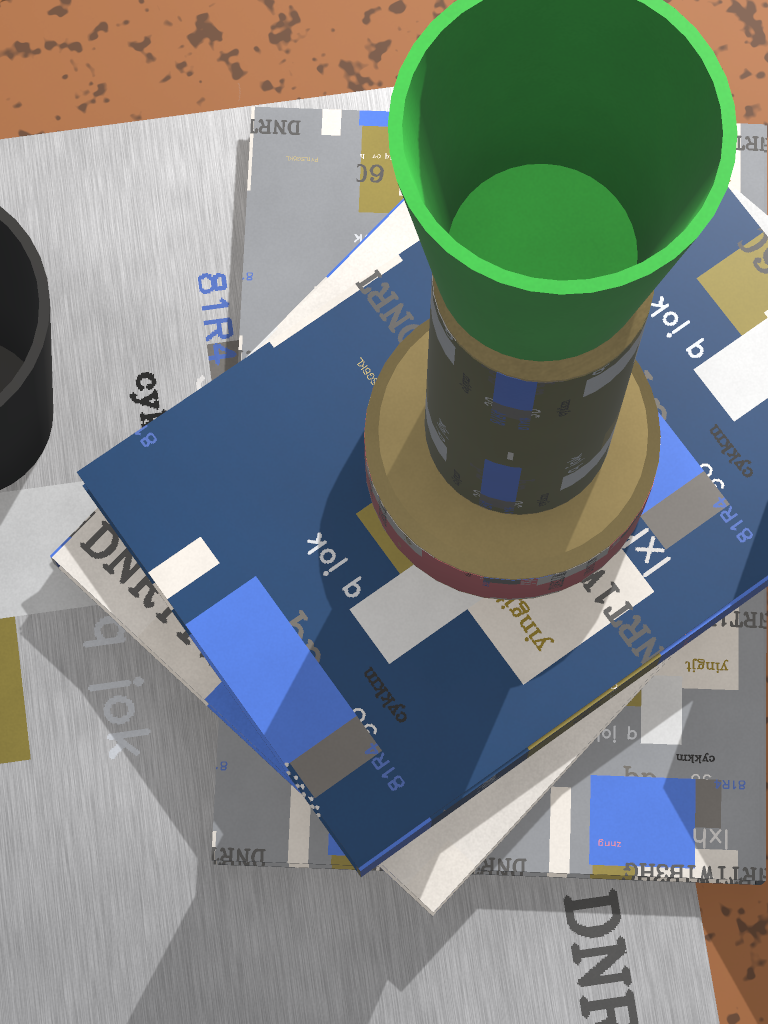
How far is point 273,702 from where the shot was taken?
2.546ft

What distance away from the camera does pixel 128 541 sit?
78.8 centimetres

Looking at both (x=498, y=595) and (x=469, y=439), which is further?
(x=498, y=595)

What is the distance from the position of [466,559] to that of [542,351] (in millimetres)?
150

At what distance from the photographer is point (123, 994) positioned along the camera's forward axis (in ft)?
2.604

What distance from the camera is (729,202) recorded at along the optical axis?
815 millimetres

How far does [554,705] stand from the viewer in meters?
0.776

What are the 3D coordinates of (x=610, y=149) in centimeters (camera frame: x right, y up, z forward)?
(5.2, 8.4, 61.7)

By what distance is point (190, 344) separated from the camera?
2.772 ft

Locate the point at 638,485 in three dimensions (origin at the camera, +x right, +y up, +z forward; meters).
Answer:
(0.072, 0.008, 0.757)

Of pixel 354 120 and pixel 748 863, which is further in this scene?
pixel 354 120

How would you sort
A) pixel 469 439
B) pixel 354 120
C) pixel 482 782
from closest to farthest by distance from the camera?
pixel 469 439 → pixel 482 782 → pixel 354 120

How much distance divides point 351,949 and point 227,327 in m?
0.200

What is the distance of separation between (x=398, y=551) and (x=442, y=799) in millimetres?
75

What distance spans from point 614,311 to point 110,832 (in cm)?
29.9

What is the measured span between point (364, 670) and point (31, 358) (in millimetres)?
135

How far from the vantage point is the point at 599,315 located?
57.6 centimetres

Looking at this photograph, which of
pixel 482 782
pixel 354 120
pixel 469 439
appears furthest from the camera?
pixel 354 120

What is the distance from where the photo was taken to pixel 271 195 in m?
0.846

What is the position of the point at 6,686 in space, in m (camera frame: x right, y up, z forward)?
(-0.116, -0.054, 0.817)

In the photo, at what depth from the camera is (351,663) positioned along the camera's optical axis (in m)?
0.779

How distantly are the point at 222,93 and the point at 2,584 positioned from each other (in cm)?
17.7
